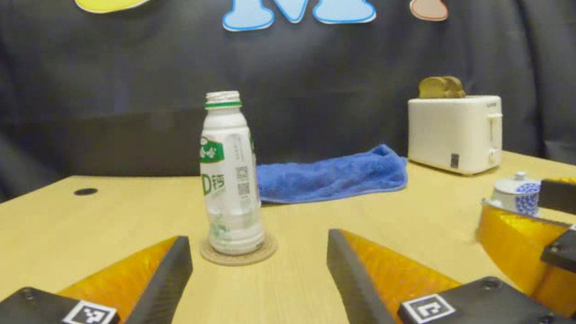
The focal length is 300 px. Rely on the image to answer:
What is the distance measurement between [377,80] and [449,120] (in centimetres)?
21.4

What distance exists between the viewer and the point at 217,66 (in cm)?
62.8

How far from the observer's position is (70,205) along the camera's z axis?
1.573 ft

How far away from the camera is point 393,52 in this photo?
64.8cm

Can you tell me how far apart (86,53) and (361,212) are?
77.9 cm

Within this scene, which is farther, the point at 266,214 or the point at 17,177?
the point at 17,177

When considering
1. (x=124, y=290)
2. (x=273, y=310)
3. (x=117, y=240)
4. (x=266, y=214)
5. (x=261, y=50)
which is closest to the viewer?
(x=124, y=290)

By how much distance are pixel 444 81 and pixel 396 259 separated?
58.3 centimetres

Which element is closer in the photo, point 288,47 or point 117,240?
point 117,240

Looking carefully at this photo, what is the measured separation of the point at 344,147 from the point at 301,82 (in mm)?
203

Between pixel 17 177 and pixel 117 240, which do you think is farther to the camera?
pixel 17 177

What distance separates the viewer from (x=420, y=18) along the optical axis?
63.3 cm

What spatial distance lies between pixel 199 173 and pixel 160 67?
0.31m

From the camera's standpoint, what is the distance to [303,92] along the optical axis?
65.7 cm

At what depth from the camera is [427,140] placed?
624 millimetres

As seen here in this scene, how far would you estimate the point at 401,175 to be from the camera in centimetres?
54.5

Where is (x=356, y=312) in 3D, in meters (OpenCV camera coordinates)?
(0.030, 0.072, 0.106)

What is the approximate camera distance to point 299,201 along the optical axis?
1.702 ft

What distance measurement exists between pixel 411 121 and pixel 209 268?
22.70 inches

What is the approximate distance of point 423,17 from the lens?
2.079 ft

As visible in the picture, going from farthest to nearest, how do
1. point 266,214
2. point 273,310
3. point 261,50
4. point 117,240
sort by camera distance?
point 261,50 > point 266,214 > point 117,240 > point 273,310

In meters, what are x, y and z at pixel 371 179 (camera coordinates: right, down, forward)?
(0.162, 0.043, 0.557)

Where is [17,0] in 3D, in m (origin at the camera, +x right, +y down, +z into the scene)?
(-0.904, -0.572, 0.517)
